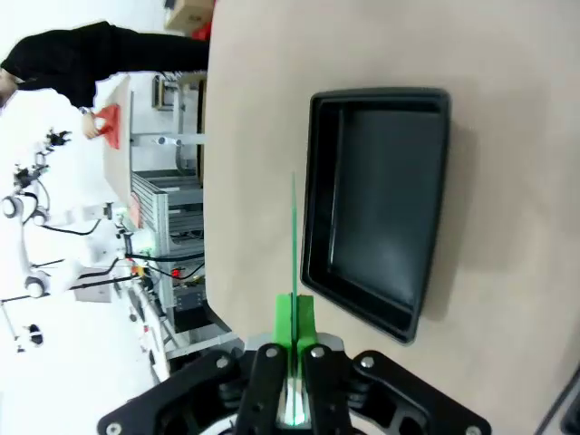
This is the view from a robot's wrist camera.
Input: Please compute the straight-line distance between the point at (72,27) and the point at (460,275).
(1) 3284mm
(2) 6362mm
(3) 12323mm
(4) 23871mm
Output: (1) 3284mm
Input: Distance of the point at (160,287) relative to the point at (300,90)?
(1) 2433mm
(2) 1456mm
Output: (2) 1456mm
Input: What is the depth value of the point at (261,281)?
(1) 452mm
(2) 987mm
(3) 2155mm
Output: (1) 452mm
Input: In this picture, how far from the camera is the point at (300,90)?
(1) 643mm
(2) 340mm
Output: (2) 340mm
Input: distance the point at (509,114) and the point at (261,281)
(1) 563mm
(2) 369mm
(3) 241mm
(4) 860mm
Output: (2) 369mm
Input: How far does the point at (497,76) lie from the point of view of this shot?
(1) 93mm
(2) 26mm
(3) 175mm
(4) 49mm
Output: (3) 175mm
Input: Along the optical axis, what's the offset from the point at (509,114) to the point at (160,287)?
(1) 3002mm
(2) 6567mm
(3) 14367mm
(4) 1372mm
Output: (4) 1372mm
